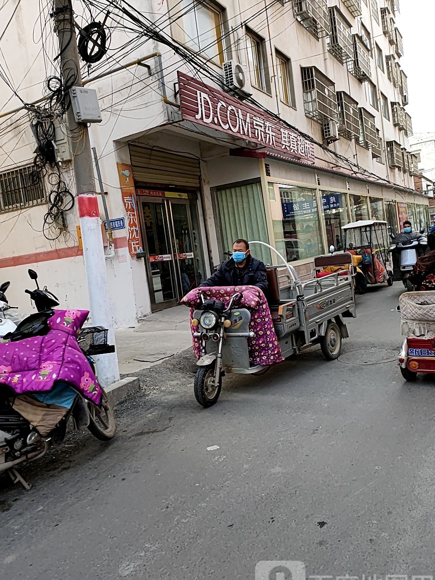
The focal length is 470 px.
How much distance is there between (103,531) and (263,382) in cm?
337

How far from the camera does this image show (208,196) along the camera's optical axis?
13.9 m

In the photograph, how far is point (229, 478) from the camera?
3.60 m

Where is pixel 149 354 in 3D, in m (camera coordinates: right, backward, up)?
(-1.11, -7.83, -1.06)

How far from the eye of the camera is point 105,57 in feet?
32.7

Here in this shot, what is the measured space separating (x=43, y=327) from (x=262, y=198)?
1038 cm

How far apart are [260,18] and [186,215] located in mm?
6635

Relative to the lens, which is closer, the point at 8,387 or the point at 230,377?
the point at 8,387

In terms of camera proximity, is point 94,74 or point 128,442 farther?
point 94,74

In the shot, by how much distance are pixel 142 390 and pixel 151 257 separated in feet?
17.7

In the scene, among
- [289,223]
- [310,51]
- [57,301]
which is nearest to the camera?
[57,301]

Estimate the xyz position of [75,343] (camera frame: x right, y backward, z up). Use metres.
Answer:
(-1.24, -4.13, -0.46)

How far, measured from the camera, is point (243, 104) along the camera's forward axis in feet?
38.4

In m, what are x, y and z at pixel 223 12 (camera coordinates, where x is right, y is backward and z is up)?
(0.17, -12.35, 7.30)

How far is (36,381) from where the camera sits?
3742mm

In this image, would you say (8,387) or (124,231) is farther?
(124,231)

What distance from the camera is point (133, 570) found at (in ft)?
8.67

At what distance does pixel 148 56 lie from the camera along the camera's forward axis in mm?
9299

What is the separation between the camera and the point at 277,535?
2810mm

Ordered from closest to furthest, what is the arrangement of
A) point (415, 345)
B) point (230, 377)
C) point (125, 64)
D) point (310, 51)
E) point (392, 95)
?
point (415, 345) < point (230, 377) < point (125, 64) < point (310, 51) < point (392, 95)

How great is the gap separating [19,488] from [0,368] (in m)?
0.99

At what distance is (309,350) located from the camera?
7.70 metres

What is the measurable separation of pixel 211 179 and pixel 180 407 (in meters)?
9.71
